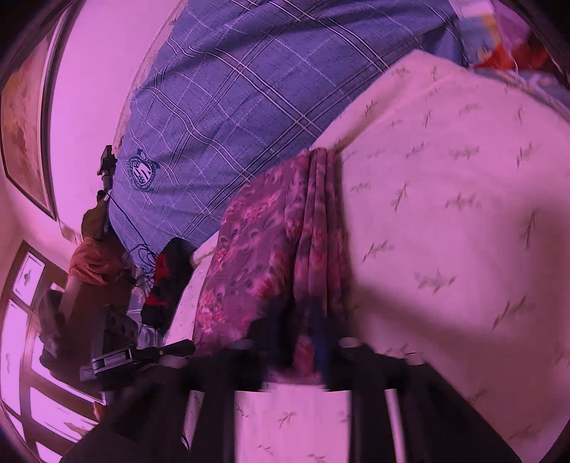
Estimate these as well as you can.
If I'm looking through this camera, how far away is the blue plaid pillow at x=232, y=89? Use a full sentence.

The estimated depth of the blue plaid pillow at x=232, y=89 from the camera is 0.305 metres.

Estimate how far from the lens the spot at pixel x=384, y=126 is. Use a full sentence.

The camera sees the spot at pixel x=384, y=126 at a depth of 0.225 metres.

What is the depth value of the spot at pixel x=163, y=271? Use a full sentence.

The spot at pixel x=163, y=271 has a depth from the camera of 0.599 metres.

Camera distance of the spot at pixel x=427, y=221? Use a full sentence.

The camera sees the spot at pixel x=427, y=221 at a depth of 0.120 metres.

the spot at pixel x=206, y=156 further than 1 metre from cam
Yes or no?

no

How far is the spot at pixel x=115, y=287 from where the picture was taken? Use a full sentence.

The range from the camera to the spot at pixel x=115, y=287 is 0.679 metres.

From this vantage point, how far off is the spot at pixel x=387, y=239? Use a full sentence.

The camera is separated from the spot at pixel x=387, y=239 by 0.141 metres.

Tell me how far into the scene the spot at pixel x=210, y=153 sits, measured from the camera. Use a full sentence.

In camera coordinates, the spot at pixel x=210, y=153 has a depth of 0.397 metres.

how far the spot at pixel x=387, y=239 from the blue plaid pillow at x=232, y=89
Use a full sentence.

Measured in 3D, the distance from the spot at pixel x=387, y=239 to the blue plaid pillow at x=232, y=89 is 0.353 metres.

